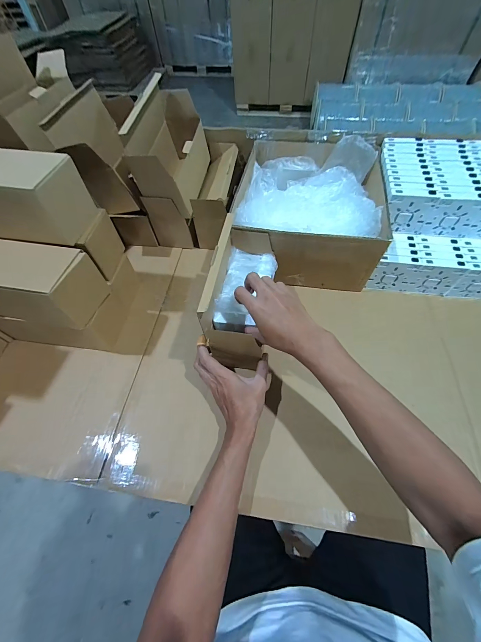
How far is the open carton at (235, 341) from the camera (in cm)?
46.5
